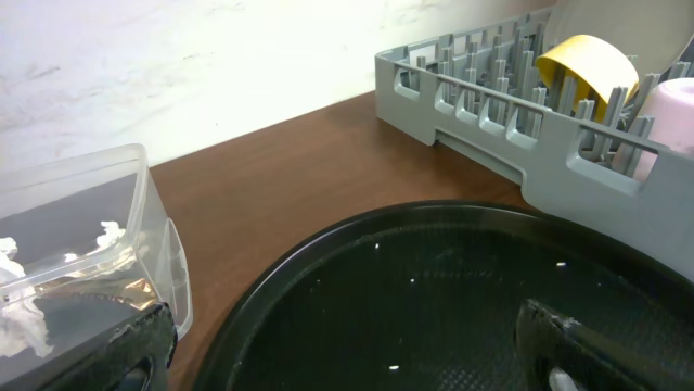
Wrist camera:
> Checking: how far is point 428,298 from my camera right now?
29.9 centimetres
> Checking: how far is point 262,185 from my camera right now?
48.8 centimetres
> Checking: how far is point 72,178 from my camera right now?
36.4 centimetres
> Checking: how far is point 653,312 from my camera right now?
26.1 centimetres
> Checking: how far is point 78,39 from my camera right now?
46.7 centimetres
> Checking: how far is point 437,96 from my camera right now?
46.5 centimetres
